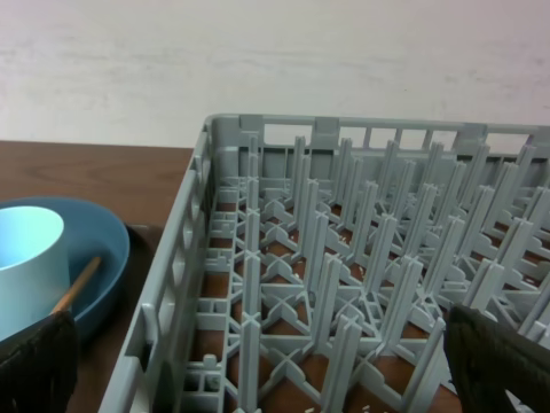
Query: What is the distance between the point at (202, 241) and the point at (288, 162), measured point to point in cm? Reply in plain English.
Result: That's roughly 19.0cm.
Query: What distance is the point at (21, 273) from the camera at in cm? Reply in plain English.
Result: Maybe 22.4cm.
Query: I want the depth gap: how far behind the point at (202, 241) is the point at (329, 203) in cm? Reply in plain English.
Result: It's 13.8cm deeper.
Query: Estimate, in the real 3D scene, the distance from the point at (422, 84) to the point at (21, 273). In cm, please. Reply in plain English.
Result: Straight line: 56.1cm.
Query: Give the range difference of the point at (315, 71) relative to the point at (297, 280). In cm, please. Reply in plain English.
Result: Around 22.1cm deeper.
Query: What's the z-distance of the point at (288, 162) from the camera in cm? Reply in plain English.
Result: I'd say 48.4cm.
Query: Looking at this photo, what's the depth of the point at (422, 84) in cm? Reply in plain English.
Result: Maybe 56.9cm.
